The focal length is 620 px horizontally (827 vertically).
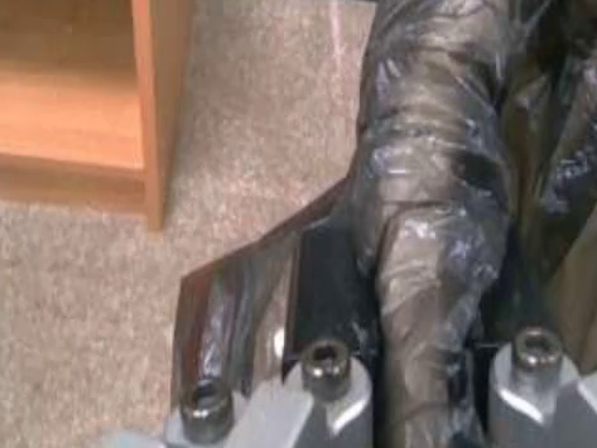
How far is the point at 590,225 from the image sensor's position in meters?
0.18

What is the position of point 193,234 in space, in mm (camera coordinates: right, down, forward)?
(-103, 7, 634)

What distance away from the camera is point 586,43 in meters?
0.16

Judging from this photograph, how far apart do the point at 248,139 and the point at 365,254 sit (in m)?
0.59

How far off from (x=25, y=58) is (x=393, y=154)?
597 millimetres

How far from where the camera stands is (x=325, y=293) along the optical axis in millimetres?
115

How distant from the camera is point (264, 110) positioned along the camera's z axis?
72.3 cm

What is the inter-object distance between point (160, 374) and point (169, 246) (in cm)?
10.4

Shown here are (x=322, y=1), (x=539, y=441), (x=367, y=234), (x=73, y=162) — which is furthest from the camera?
(x=322, y=1)

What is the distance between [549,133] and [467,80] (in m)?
0.05

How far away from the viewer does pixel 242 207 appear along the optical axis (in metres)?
0.66

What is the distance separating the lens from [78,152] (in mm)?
589

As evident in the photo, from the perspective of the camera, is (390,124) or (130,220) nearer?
(390,124)

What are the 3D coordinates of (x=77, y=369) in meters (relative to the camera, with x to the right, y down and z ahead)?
(-0.191, 0.094, 0.561)

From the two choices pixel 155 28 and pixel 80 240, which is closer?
pixel 155 28

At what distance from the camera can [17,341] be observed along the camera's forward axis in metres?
0.57

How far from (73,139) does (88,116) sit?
0.080 feet

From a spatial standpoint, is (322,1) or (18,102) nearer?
(18,102)

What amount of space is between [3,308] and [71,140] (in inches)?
5.03

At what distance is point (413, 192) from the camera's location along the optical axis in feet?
0.39

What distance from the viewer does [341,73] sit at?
0.77m

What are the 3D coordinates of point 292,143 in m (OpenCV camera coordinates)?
(-0.005, -0.069, 0.706)

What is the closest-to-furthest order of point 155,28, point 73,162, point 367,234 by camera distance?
point 367,234, point 155,28, point 73,162
